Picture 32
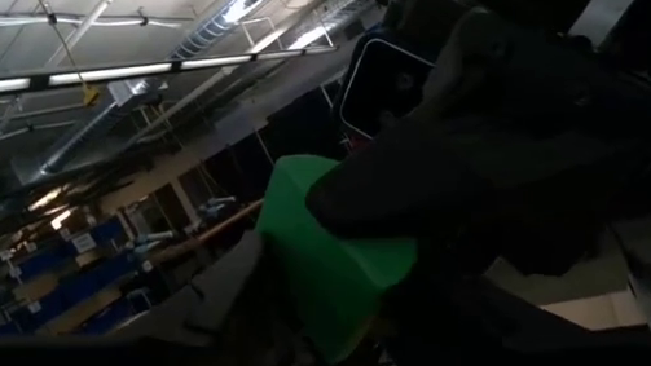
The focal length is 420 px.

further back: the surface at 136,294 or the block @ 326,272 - The surface at 136,294.
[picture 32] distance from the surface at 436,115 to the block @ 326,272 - 0.05 m.
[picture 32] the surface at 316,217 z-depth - 0.09 m.
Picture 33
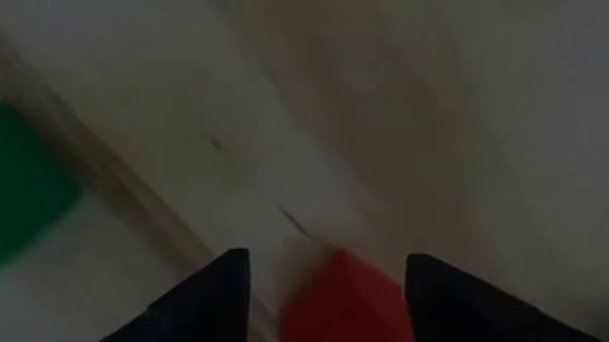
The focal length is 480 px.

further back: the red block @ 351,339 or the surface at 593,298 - The surface at 593,298.
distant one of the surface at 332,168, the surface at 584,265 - The surface at 584,265.
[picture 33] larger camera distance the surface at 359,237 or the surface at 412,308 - The surface at 359,237.
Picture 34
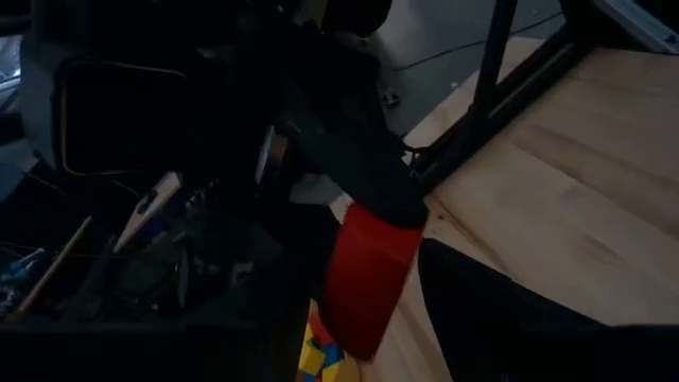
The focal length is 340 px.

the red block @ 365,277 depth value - 0.08 m.
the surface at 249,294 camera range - 0.07 m.
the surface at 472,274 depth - 0.08 m.
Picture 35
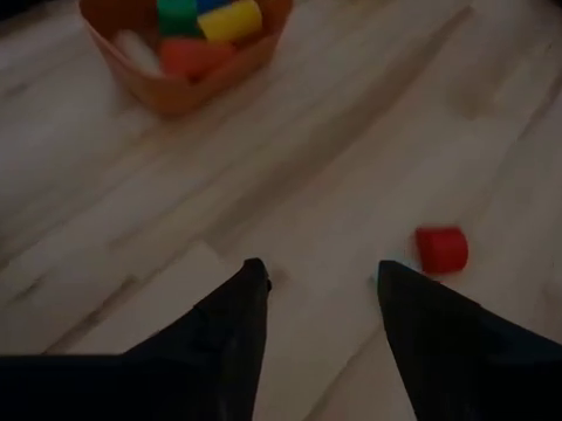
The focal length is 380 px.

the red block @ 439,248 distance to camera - 0.28 m.
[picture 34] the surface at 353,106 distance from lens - 0.12 m.
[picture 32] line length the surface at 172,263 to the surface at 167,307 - 3.77 m.
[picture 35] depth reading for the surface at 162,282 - 0.26 m.
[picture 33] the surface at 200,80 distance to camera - 0.12 m.
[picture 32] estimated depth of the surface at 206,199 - 4.63 m.
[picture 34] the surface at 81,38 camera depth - 0.11 m.
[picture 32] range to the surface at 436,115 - 0.10 m.
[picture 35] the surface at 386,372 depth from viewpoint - 0.26 m.
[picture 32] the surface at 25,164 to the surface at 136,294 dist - 2.16 m.
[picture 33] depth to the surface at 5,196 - 0.11 m.
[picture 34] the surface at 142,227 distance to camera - 3.12 m.
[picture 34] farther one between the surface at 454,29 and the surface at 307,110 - The surface at 454,29.
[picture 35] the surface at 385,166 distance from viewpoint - 0.33 m.
